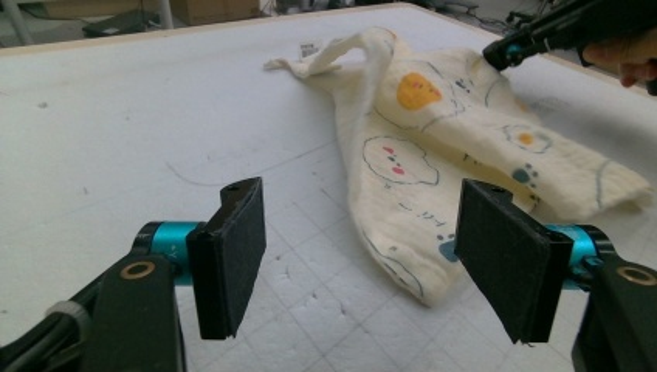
With the spot at pixel column 202, row 278 as zero, what's the depth of the spot at pixel column 174, row 196? (in centimetres) Return JSON.
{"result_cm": 11}

How much distance separates the camera from the spot at pixel column 459, row 87? (in centimetres) Return JSON.
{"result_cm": 27}

What's the distance to the spot at pixel column 151, row 58 from the camera position? (in centimetres) Return JSON.
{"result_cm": 30}

Which has the larger depth value, the spot at pixel column 420, row 104 or the spot at pixel column 273, row 346? Return JSON.
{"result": "spot at pixel column 420, row 104"}

the depth at the spot at pixel column 292, row 234? (in centimetres) Return JSON.
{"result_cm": 17}

What's the distance between the spot at pixel column 174, row 196 and the spot at pixel column 202, row 278? (in centimetres) Return JSON.
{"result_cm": 13}

